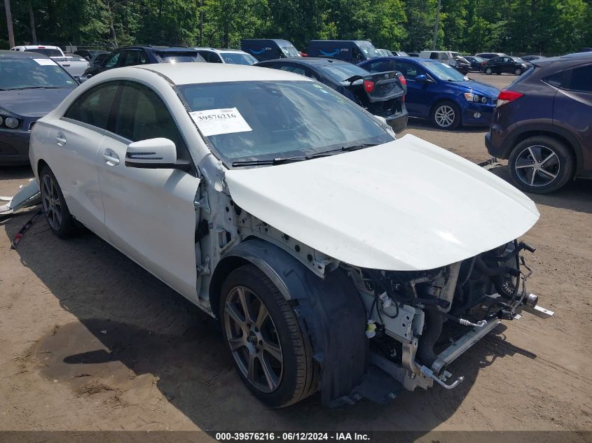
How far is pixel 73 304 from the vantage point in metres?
3.94

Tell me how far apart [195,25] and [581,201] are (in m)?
34.4

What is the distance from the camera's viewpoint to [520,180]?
6.84m

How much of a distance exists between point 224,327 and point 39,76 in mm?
7534

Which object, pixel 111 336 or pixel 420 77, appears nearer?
pixel 111 336

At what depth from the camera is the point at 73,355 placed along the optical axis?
332cm

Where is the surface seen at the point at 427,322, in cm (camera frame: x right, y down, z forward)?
(68, 52, 255)

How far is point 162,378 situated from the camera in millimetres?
3094

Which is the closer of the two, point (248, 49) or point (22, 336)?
point (22, 336)

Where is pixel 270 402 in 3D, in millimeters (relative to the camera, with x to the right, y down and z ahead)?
(-139, 993, 2730)

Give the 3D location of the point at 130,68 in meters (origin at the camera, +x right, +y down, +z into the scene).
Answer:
(-1.28, -1.19, 3.84)

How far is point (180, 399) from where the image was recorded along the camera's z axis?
292 centimetres

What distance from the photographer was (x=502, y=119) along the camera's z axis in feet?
22.7

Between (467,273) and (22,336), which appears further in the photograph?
(22,336)

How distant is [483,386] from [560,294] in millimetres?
1544

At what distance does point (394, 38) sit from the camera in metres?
37.6

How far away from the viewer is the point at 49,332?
358 cm

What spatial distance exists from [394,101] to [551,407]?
23.5ft

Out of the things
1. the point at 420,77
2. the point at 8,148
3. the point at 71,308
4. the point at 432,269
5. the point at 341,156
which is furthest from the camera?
the point at 420,77

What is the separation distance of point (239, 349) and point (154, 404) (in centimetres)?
57

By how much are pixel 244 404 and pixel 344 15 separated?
34.7 meters

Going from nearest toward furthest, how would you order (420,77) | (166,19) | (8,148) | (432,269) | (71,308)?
(432,269) < (71,308) < (8,148) < (420,77) < (166,19)

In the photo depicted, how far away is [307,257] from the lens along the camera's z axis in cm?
251
